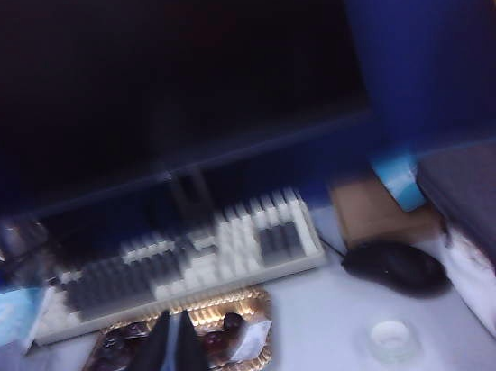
In photo terms, if a rope tied to the black mouse is pulled rightwards, does the black mouse move away from the centre or toward the centre?
[1] toward the centre
[2] away from the centre
2
If this photo were printed as a transparency, would the black mouse appear on the right or left when viewed face-up?
[1] left
[2] right
2
